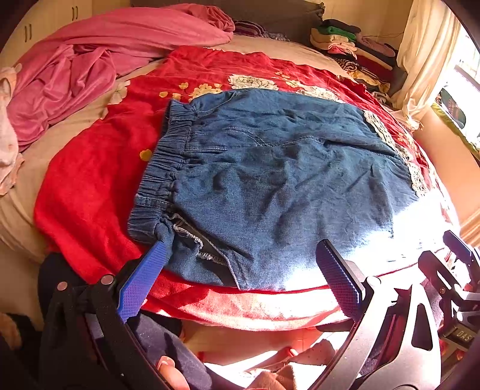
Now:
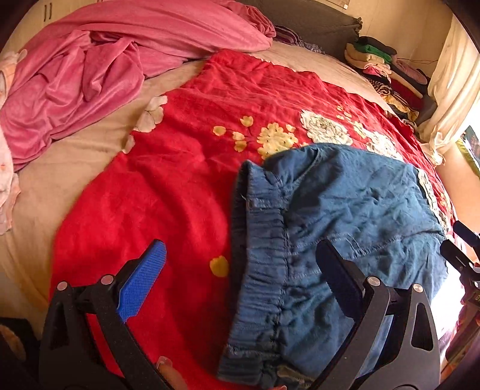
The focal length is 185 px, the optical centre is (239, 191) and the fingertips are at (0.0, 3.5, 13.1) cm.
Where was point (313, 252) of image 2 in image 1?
[207, 136]
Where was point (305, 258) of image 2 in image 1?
[201, 139]
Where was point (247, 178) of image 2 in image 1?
[169, 107]
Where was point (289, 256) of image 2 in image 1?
[188, 139]
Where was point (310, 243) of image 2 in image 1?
[206, 131]
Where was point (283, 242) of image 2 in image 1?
[185, 132]
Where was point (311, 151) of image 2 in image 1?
[228, 93]
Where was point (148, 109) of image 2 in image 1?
[117, 89]
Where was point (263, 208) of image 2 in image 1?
[178, 121]
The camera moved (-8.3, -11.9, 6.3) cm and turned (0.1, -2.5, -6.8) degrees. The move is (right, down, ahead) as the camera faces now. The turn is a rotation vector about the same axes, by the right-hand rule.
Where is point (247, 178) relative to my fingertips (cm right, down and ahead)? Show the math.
In image 1: (169, 107)
Lens distortion: too large to triangulate
Depth by eye ≈ 18.3 cm
Right of the camera = (x − centre x) × depth ÷ focal length = (247 − 239) × 18.3 ÷ 185 = 0.8 cm
Down from the camera = (y − centre y) × depth ÷ focal length = (178 − 191) × 18.3 ÷ 185 = -1.3 cm
Offset = (right, down, depth) − fingertips = (0.8, -1.3, 18.3) − (0.0, 3.5, 13.1) = (0.8, -4.8, 5.2) cm
Between the fingers? no
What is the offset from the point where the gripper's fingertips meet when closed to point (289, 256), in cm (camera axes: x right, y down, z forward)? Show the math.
In image 1: (188, 139)
Lens distortion: too large to triangulate
Depth by eye ≈ 14.1 cm
Right of the camera ≈ 4.1 cm
Down from the camera ≈ 5.3 cm
Offset = (right, down, depth) − fingertips = (4.1, 5.3, 14.1) − (0.0, 3.5, 13.1) = (4.1, 1.8, 1.0) cm
Between the fingers? no
